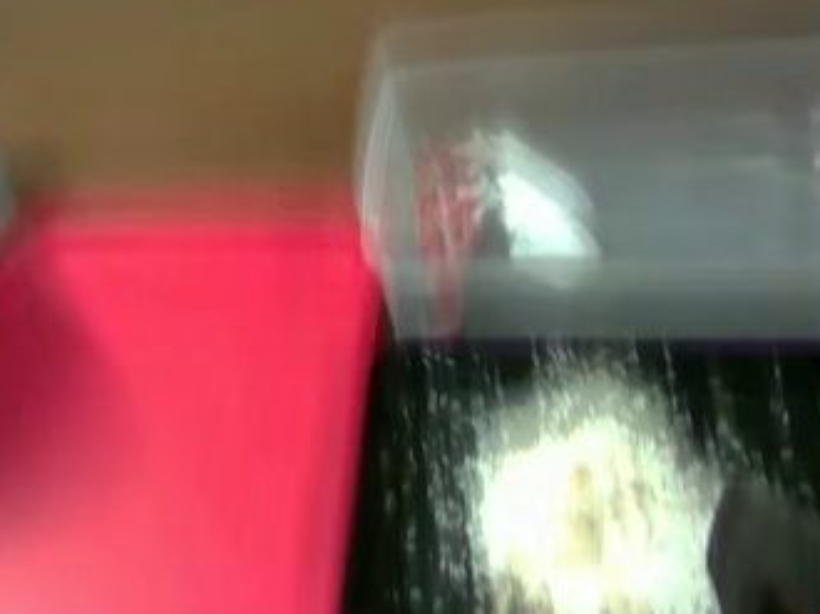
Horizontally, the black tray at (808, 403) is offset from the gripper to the right.
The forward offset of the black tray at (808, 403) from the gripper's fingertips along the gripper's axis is 28.2 centimetres.
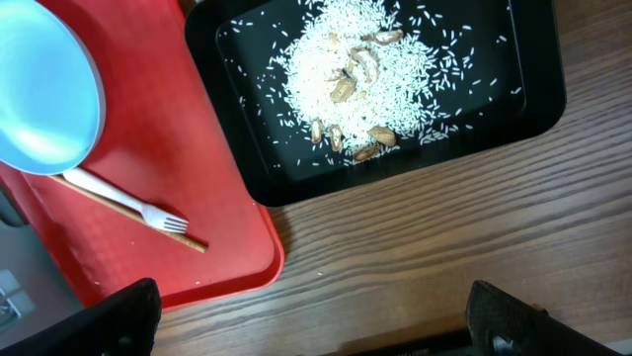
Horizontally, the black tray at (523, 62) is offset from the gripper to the right.
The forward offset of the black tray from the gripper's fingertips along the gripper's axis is 21.0 centimetres.
